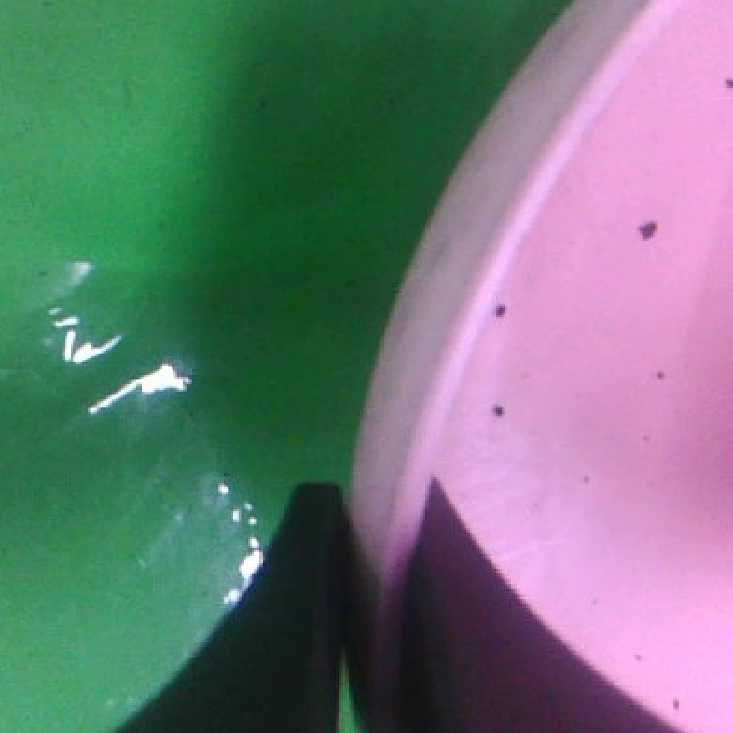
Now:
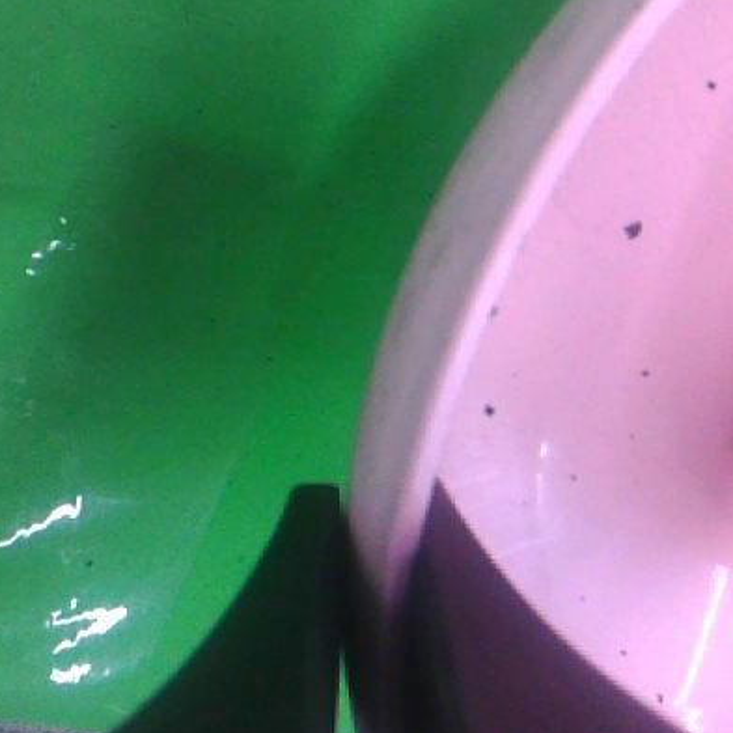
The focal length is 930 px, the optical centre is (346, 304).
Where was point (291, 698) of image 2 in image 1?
on the gripper
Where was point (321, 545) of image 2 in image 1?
on the gripper
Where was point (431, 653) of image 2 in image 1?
on the gripper
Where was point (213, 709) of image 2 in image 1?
on the gripper
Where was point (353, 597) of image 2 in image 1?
on the gripper
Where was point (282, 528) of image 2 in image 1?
on the gripper
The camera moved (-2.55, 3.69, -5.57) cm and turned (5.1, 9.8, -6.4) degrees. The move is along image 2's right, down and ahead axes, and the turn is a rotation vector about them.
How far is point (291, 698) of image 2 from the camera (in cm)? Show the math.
Same point in image 1: it moves with the camera, so can't triangulate
Estimated depth ≈ 7.1 cm
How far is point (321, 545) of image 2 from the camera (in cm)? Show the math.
Same point in image 1: it moves with the camera, so can't triangulate
Estimated depth ≈ 9.8 cm
